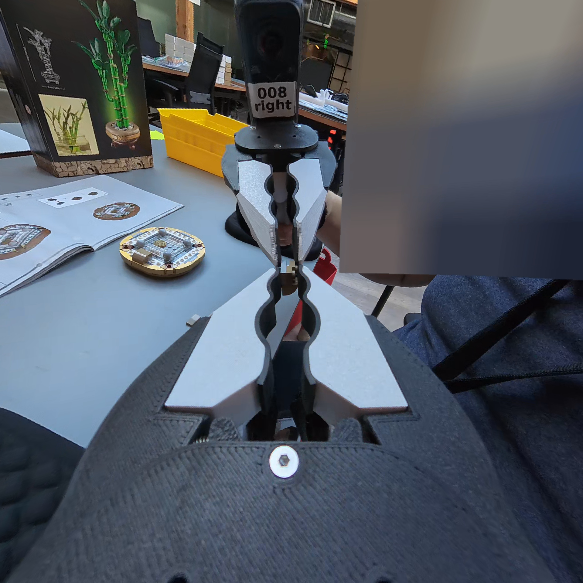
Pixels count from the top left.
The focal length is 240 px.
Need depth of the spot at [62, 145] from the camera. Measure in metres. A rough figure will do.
0.41 metres

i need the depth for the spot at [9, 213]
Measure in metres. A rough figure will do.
0.31 metres

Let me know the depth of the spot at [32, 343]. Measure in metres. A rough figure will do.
0.22 metres

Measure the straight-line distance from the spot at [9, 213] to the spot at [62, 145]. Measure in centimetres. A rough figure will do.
18 centimetres

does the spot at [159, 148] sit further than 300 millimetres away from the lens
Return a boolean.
true

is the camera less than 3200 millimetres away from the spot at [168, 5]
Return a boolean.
false

